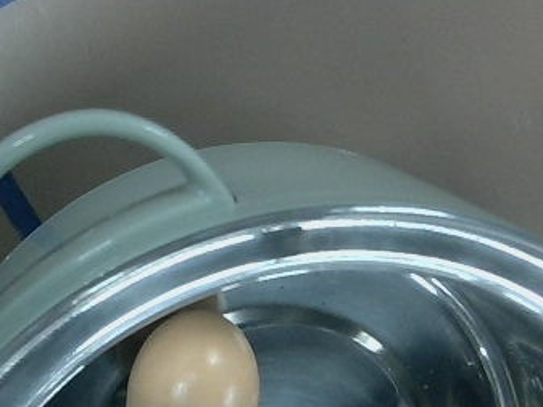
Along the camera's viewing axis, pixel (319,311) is 29.6 centimetres out.
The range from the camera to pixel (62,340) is 17.8 centimetres.
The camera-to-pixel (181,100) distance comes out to 29.5 centimetres.
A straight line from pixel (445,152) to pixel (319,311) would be 9.1 centimetres long.
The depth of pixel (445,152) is 32.7 centimetres.
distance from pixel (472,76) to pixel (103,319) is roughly 20.9 centimetres
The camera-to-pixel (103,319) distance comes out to 18.0 centimetres.
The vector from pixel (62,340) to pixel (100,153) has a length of 12.5 centimetres.
